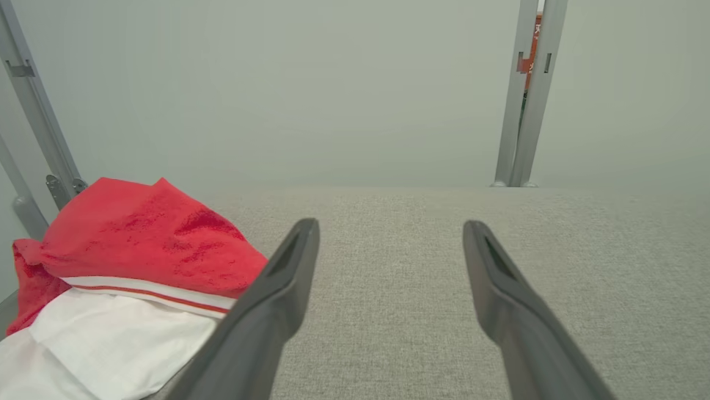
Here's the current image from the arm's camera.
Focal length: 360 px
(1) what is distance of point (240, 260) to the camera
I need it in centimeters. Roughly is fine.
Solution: The depth is 27 centimeters.
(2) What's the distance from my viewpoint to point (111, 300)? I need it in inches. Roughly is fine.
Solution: About 11 inches.
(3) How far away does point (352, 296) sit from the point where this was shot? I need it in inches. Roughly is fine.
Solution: About 11 inches from the camera.
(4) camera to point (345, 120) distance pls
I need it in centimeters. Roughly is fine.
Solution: Looks like 74 centimeters.
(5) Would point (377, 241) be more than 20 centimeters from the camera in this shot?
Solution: Yes
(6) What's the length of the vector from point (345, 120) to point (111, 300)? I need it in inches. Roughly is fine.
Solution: ~21 inches
